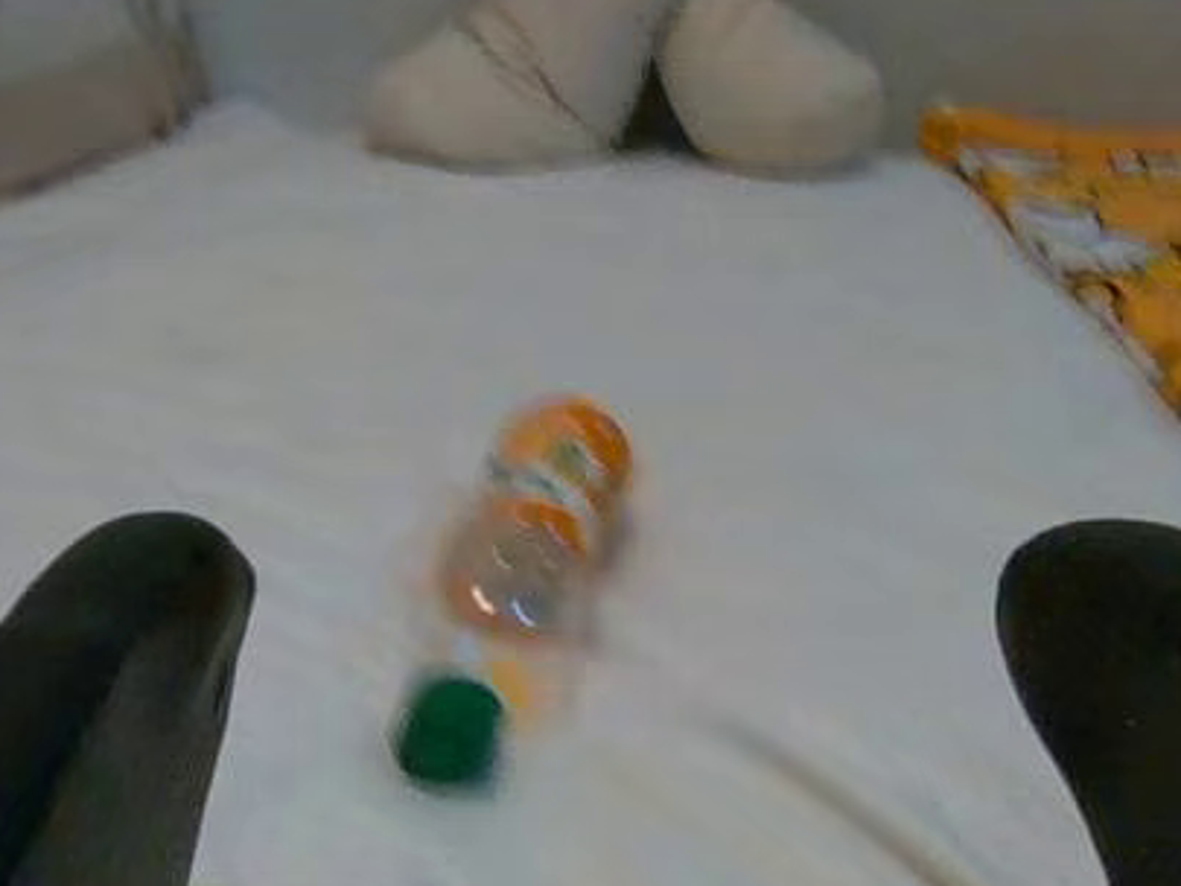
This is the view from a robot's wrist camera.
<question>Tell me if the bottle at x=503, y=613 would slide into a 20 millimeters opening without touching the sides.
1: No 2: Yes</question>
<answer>1</answer>
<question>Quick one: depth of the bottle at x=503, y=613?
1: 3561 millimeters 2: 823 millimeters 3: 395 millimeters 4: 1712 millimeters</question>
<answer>3</answer>
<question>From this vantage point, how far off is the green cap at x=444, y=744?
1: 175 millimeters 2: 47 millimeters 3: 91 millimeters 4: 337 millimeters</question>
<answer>4</answer>
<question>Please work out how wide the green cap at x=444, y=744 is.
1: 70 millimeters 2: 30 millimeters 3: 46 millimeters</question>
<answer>2</answer>
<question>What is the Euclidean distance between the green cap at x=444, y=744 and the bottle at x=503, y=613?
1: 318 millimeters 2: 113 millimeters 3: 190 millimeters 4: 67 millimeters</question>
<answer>4</answer>
